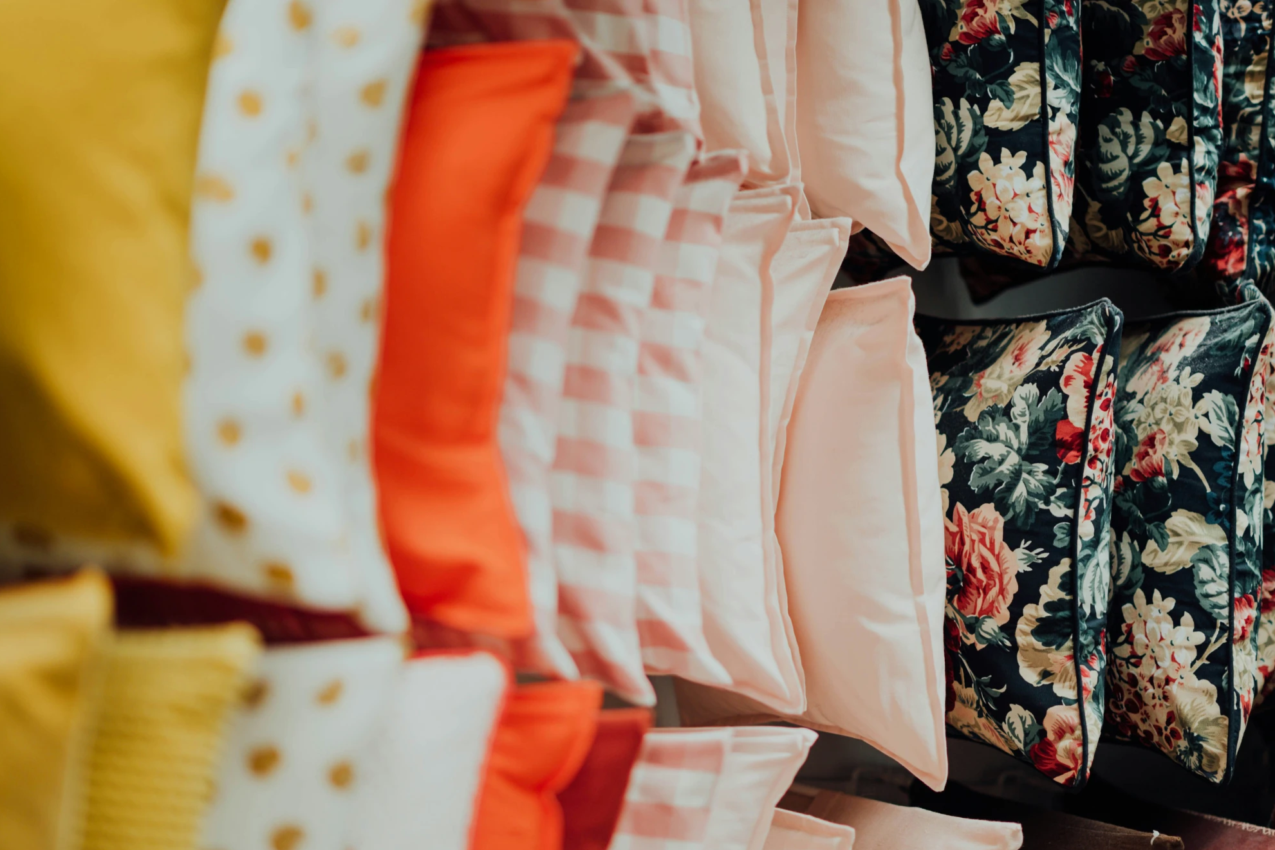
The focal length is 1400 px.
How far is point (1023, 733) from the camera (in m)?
1.46
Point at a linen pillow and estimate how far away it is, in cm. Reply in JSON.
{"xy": [459, 327], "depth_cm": 97.7}
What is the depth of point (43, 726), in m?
0.73
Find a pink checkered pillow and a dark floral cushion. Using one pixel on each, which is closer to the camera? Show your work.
Pink checkered pillow: at (611, 418), depth ≈ 116.1 cm
Dark floral cushion: at (1208, 526), depth ≈ 150.5 cm
Comparison: 116.1 < 150.5
Closer: pink checkered pillow
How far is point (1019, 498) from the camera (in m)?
1.44
